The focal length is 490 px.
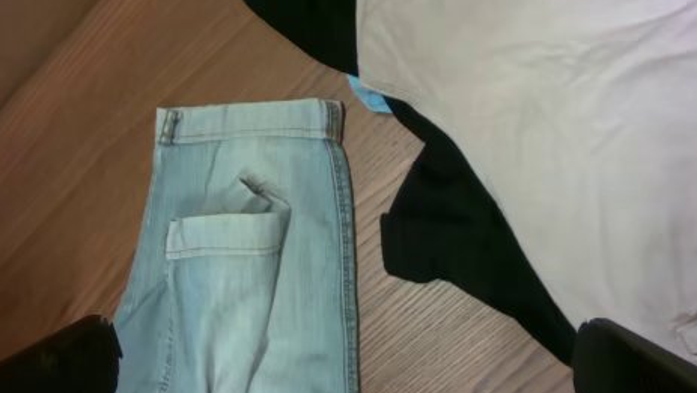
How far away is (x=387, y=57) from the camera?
1.223ft

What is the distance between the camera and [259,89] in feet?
1.48

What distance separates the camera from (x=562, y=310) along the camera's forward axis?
308 millimetres

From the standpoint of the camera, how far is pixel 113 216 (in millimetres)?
495

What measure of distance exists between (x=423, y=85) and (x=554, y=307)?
0.18 meters

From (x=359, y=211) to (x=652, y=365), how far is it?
1.102ft

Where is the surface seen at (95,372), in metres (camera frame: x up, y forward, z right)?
(-0.032, 0.090, -0.046)

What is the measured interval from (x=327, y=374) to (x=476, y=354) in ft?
0.40

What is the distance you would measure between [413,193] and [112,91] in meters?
0.35

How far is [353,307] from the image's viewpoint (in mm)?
402

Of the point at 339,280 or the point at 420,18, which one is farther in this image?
the point at 339,280

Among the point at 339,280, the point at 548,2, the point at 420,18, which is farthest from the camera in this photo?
the point at 339,280

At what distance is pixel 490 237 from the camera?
338 millimetres

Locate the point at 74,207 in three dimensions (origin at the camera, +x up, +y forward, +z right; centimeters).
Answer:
(-1.1, 51.4, -29.0)

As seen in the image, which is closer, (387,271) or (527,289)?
(527,289)

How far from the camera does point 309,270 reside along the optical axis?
418 mm

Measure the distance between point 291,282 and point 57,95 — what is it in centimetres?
35.5

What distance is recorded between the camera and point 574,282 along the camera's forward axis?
0.31m

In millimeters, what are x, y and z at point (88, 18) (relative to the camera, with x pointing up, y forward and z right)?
(201, 535, -294)

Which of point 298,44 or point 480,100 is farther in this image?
point 298,44

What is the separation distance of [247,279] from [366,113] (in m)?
0.18

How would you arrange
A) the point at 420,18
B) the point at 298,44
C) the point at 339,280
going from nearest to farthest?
the point at 420,18
the point at 339,280
the point at 298,44

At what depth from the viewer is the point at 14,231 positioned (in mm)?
540
